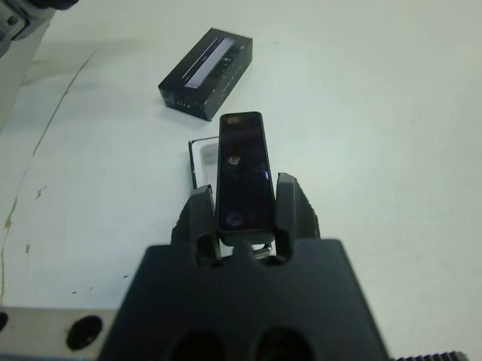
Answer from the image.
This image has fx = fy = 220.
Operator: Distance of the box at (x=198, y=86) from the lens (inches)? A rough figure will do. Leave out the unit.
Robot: 9
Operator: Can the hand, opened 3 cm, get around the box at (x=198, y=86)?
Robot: no
